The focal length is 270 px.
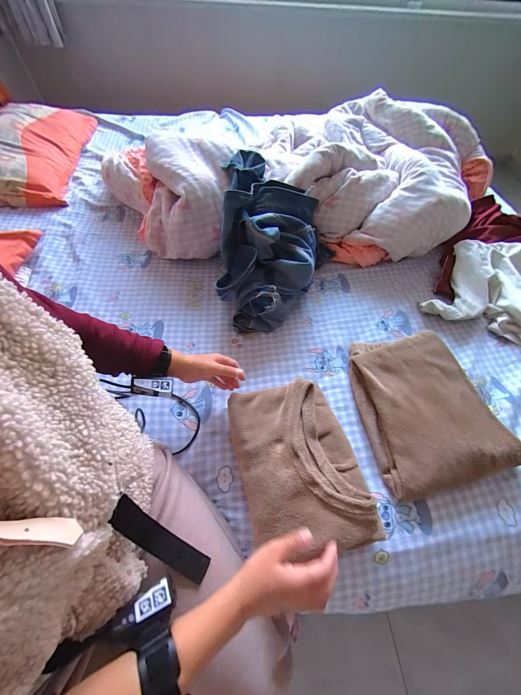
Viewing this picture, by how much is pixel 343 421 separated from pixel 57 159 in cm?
150.2

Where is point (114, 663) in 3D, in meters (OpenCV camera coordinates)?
(-0.152, 0.329, 0.278)

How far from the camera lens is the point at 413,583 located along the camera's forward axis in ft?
1.60

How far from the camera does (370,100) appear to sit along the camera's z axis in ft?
3.59

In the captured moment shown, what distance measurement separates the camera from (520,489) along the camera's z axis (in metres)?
0.55

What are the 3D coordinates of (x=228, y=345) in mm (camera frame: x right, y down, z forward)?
(-85, -6, 718)

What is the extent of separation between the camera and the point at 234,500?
52.5 centimetres

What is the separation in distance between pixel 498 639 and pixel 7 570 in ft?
4.67

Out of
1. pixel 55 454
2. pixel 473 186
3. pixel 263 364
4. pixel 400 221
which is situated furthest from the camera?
pixel 473 186

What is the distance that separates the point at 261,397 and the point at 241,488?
0.597 ft

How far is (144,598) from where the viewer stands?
31.1 cm

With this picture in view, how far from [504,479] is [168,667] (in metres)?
0.66

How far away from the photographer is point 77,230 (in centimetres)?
94.0

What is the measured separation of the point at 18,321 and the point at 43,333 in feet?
0.06

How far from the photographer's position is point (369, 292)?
82.4cm

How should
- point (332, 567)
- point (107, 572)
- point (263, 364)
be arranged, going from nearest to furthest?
point (107, 572) → point (332, 567) → point (263, 364)

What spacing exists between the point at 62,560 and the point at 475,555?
0.68 m

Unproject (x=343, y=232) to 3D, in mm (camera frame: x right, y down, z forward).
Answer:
(266, -371, 861)

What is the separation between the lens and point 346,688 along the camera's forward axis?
33.08 inches

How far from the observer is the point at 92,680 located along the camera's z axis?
264 mm

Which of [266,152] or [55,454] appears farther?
[266,152]

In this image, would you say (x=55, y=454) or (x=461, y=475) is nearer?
(x=55, y=454)
